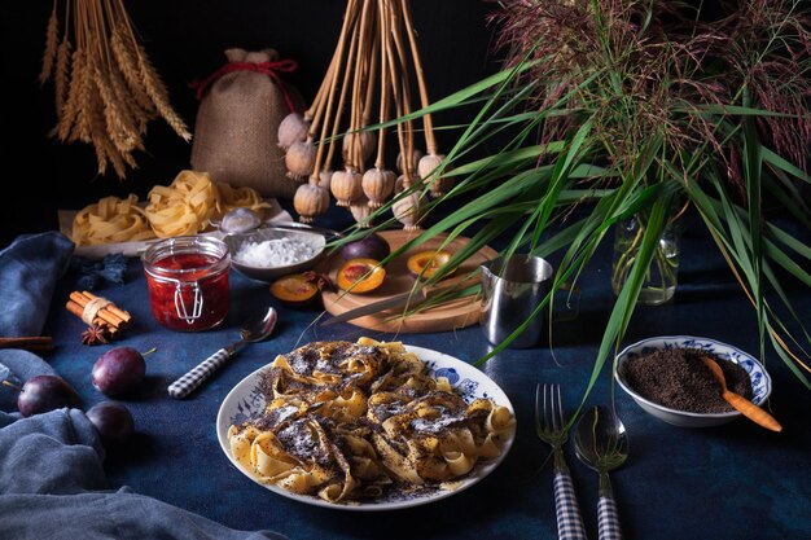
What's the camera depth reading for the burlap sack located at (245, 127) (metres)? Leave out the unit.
1.58
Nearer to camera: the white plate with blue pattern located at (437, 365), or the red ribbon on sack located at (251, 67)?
white plate with blue pattern
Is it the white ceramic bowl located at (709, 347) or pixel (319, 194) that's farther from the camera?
pixel (319, 194)
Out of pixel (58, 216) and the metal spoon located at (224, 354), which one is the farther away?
pixel (58, 216)
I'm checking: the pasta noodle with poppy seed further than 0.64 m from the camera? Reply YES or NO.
YES
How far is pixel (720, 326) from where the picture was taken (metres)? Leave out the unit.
1.35
